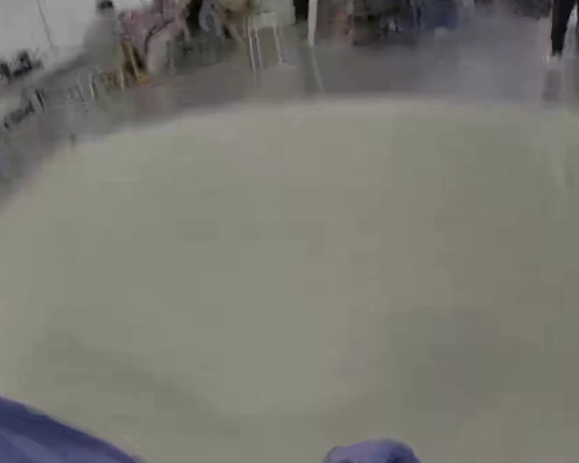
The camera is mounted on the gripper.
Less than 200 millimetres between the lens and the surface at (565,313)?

no

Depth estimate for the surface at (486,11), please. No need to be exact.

around 5276 millimetres

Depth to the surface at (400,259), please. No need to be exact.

around 491 millimetres

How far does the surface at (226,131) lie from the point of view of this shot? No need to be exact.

around 995 millimetres

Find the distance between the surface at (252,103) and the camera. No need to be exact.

around 2867 millimetres

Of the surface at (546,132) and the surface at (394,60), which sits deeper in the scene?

the surface at (394,60)

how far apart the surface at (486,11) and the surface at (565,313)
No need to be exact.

around 6871 millimetres

